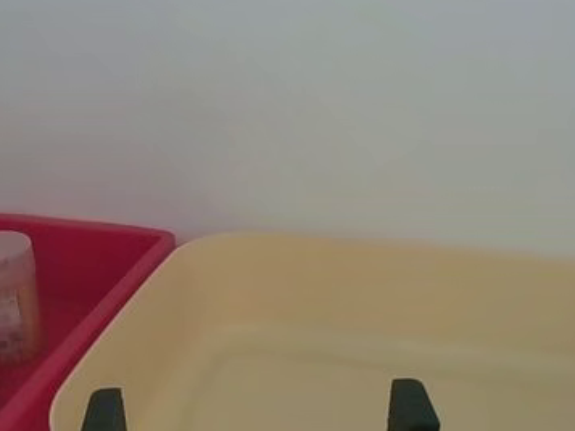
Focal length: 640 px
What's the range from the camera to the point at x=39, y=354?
41.5 cm.
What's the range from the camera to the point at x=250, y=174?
44.0 cm.
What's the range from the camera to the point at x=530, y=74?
38.0 cm.
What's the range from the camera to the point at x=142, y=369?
35.4 cm.
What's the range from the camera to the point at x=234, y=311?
45.3 cm.
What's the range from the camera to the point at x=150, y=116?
43.9 cm.
